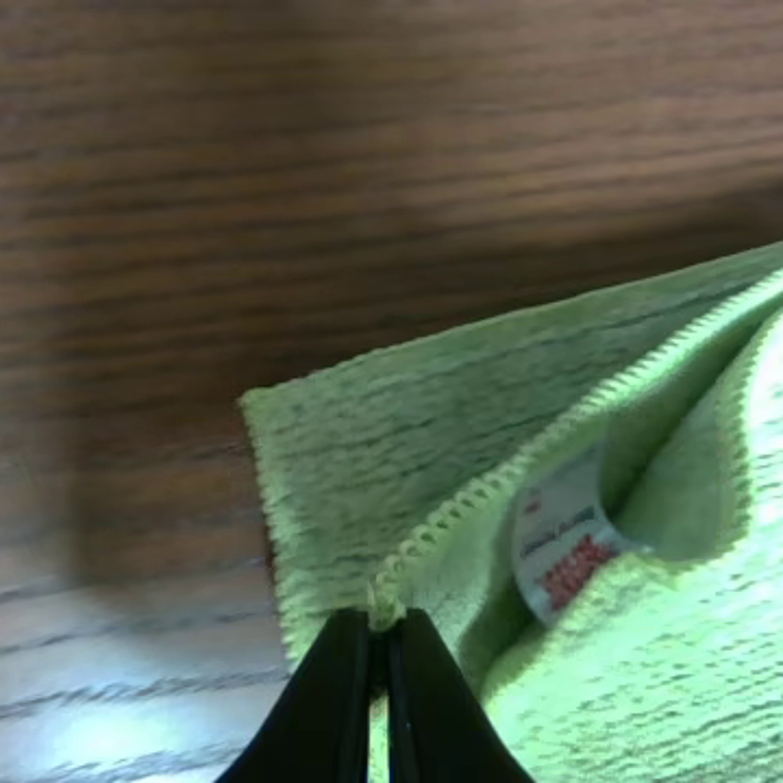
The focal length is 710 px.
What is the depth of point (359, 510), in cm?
14.2
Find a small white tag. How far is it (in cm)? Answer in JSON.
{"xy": [568, 540], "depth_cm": 12.9}
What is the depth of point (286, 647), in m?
0.14
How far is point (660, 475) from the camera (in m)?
0.14
